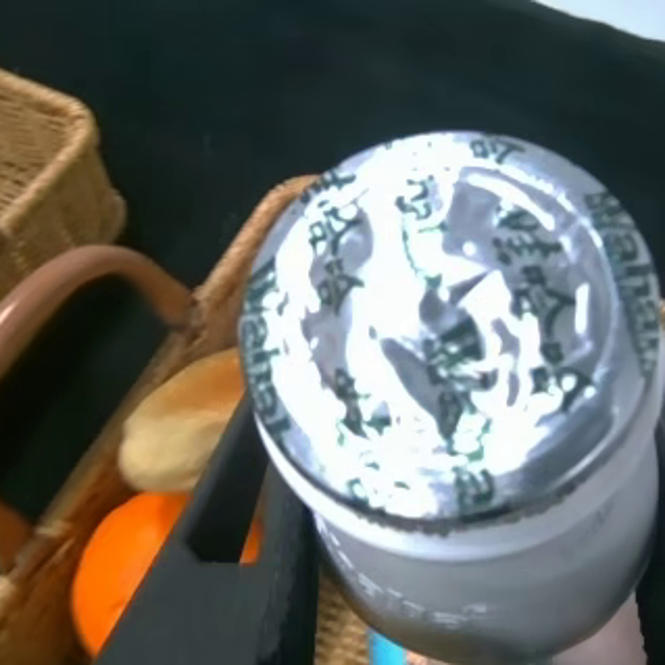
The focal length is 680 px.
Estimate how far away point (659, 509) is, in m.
0.091
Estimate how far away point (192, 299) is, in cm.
27.9
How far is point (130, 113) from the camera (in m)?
0.425
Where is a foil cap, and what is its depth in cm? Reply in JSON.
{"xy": [449, 324], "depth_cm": 6.3}
